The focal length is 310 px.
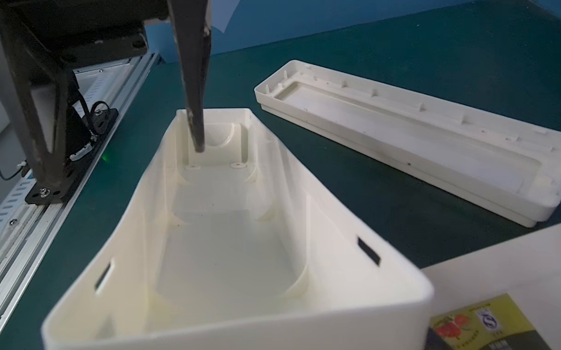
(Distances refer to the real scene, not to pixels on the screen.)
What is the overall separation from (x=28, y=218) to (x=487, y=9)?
0.827m

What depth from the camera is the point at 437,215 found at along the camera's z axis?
324 millimetres

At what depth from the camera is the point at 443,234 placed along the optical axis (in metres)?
0.309

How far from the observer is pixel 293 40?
656 millimetres

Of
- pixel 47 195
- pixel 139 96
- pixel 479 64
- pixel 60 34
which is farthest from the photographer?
pixel 139 96

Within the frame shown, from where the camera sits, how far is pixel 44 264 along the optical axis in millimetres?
340

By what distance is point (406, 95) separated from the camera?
0.409 meters

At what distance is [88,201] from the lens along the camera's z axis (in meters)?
0.403

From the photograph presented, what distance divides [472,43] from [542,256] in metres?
0.446

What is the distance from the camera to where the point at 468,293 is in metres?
0.178

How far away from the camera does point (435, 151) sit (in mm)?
378

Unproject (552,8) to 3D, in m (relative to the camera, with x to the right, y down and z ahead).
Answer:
(0.434, -0.252, 0.551)

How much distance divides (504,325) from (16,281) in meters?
0.451

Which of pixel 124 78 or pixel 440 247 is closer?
pixel 440 247

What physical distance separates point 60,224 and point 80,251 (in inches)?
2.51

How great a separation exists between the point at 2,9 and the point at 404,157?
35.0 cm

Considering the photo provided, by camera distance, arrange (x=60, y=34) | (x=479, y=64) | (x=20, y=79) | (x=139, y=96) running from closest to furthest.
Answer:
(x=20, y=79) < (x=60, y=34) < (x=479, y=64) < (x=139, y=96)

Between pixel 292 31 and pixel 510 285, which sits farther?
pixel 292 31

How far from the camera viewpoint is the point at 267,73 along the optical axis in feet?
1.875

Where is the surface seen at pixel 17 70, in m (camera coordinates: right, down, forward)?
(-0.116, -0.043, 0.122)

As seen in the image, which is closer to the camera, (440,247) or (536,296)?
(536,296)

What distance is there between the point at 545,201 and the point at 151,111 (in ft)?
1.776

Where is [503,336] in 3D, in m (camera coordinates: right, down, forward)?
(0.103, 0.071, 0.163)
